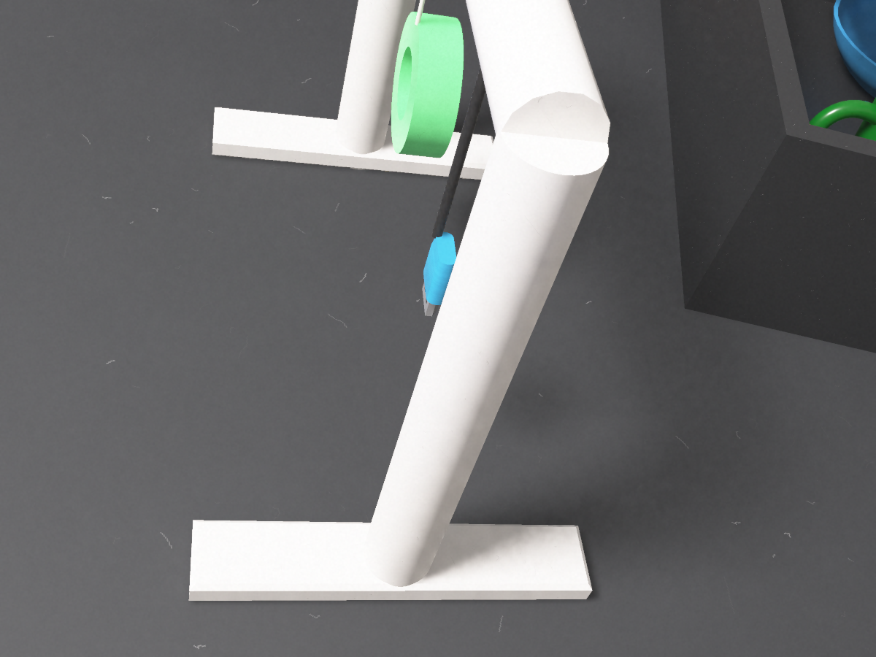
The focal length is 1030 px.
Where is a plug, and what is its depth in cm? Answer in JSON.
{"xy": [438, 271], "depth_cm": 36.6}
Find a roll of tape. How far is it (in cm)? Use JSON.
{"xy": [427, 85], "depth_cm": 42.5}
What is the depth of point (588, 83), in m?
0.250
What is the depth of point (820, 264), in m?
0.523
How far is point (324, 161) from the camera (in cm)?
56.6
